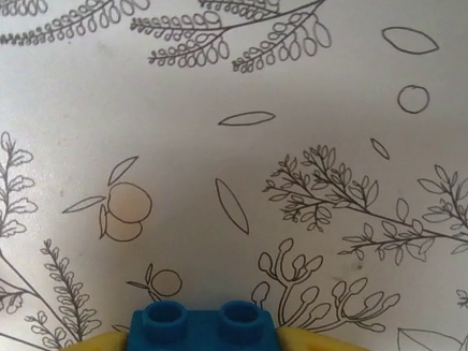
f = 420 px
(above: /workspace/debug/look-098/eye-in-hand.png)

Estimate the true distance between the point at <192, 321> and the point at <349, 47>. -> 6.5 cm
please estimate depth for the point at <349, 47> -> 8.2 cm
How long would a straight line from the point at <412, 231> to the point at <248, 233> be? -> 3.6 cm
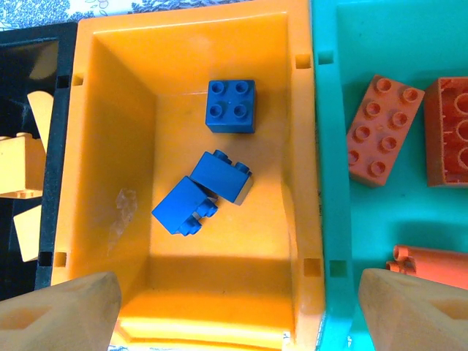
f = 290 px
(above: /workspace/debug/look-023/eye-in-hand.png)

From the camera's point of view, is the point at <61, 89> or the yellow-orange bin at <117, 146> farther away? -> The yellow-orange bin at <117, 146>
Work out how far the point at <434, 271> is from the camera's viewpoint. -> 14.6 cm
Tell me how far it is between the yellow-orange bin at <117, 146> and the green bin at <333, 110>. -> 12.1 cm
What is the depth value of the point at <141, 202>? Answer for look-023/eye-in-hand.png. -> 19.1 cm
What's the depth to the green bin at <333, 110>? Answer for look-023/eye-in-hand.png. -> 12.1 cm
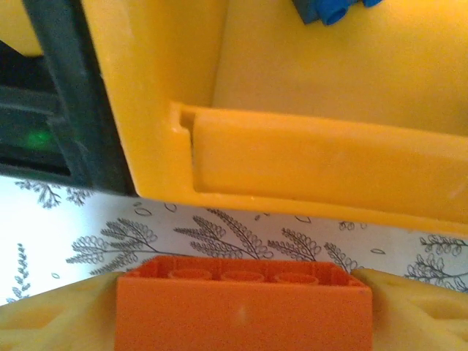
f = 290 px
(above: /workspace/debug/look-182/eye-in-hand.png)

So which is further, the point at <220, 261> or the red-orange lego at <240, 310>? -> The point at <220, 261>
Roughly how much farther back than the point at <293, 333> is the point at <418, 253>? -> 3.1 cm
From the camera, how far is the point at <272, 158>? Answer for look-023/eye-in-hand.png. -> 19.8 cm
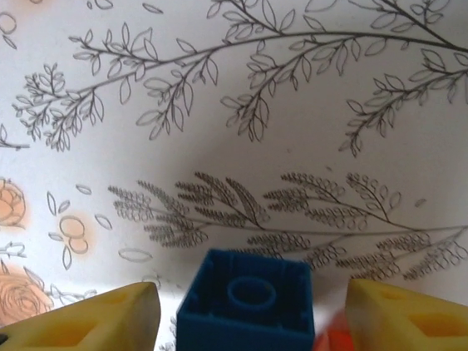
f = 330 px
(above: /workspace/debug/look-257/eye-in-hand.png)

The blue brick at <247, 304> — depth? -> 8.2 cm
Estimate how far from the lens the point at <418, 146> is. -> 8.4 cm
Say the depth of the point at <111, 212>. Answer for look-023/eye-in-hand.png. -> 15.9 cm
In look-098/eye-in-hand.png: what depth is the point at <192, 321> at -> 9.1 cm
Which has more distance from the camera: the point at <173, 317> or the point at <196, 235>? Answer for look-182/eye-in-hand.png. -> The point at <196, 235>
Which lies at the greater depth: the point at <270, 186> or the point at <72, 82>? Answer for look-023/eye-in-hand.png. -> The point at <270, 186>
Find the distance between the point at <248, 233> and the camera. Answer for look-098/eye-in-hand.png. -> 9.1 cm
